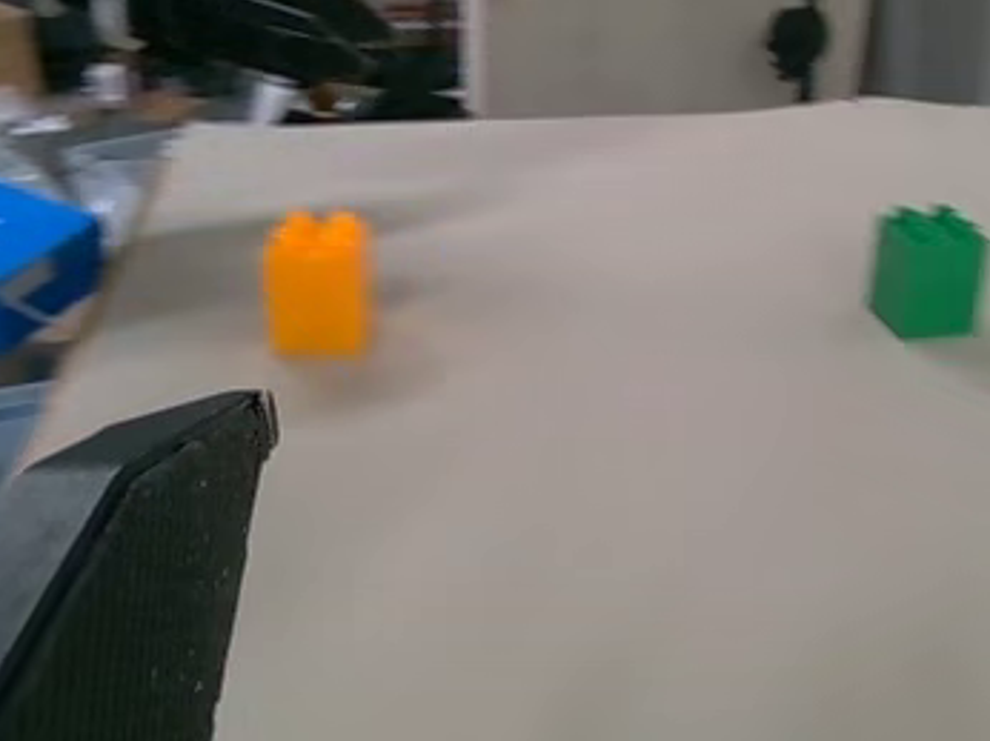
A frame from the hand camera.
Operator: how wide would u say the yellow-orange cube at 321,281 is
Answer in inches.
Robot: Around 1.4 in.
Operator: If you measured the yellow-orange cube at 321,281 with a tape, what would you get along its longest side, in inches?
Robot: Around 2.0 in.
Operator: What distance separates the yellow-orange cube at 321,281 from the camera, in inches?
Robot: Around 14.5 in.
